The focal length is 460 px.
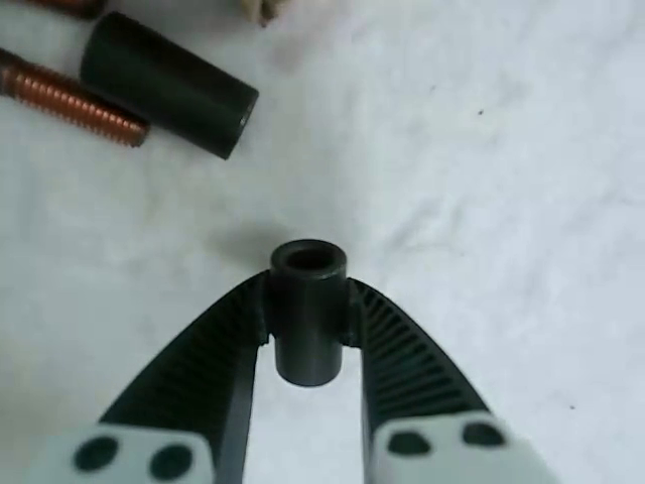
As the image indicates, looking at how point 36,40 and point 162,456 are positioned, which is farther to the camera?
point 36,40

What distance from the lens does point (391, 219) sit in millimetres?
128

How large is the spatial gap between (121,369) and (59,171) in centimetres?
6.1

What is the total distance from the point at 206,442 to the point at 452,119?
9.5 centimetres

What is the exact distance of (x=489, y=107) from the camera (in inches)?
4.70

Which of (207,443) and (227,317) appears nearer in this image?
(207,443)

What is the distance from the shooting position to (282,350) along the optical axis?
0.12 m

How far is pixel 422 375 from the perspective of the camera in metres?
0.09

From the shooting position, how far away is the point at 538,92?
119mm

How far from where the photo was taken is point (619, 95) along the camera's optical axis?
0.392 feet

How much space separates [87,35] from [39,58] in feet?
0.04

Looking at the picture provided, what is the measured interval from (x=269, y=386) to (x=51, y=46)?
0.364 feet

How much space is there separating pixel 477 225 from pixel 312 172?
4.9cm

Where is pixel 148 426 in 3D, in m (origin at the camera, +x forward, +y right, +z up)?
(0.083, -0.030, -0.034)

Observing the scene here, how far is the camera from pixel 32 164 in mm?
120

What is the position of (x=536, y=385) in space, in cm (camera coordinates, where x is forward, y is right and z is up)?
(14.8, 7.1, -4.8)

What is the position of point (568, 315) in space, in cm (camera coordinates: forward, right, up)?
(14.0, 7.7, -2.4)

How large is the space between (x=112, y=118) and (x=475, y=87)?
91 mm

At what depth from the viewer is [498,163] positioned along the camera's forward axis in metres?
0.12

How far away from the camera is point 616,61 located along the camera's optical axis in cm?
11.7

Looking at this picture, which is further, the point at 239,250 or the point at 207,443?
the point at 239,250
